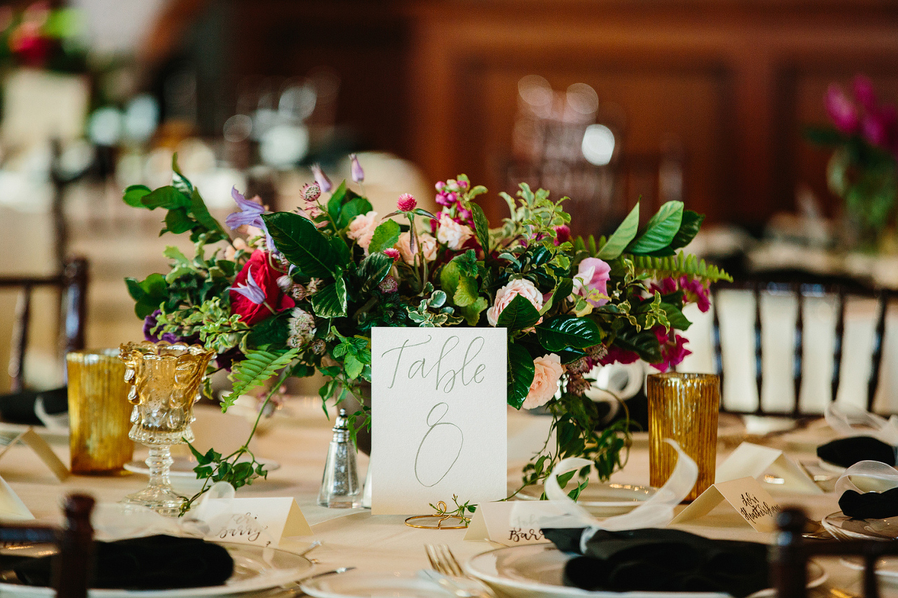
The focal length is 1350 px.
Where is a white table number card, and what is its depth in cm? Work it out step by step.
Pixel: (437, 417)
Edges: (428, 512), (446, 327)
Span in pixels = √((446 − 428)² + (512 − 327)²) = 186 px
Physical span ≈ 17.4 cm
Depth = focal length × physical span ÷ span in pixels = 1350 × 17.4 ÷ 186 = 126.3 cm
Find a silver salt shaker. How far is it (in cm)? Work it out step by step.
Pixel: (340, 470)
Edges: (339, 508), (342, 408)
Span in pixels = √((342 − 339)² + (508 − 408)²) = 100 px
Physical span ≈ 9.9 cm
Depth = focal length × physical span ÷ span in pixels = 1350 × 9.9 ÷ 100 = 133.7 cm
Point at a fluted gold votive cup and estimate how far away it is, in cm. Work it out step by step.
Pixel: (683, 425)
Edges: (683, 374), (686, 499)
Span in pixels = √((686 − 683)² + (499 − 374)²) = 125 px
Physical span ≈ 12.3 cm
Depth = focal length × physical span ÷ span in pixels = 1350 × 12.3 ÷ 125 = 132.8 cm
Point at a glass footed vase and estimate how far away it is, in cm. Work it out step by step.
Pixel: (163, 410)
Edges: (157, 512), (164, 341)
Span in pixels = √((164 − 157)² + (512 − 341)²) = 171 px
Physical span ≈ 16.0 cm
Depth = focal length × physical span ÷ span in pixels = 1350 × 16.0 ÷ 171 = 126.3 cm
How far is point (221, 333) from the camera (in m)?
1.27
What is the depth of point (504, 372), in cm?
125.4
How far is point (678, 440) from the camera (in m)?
1.33
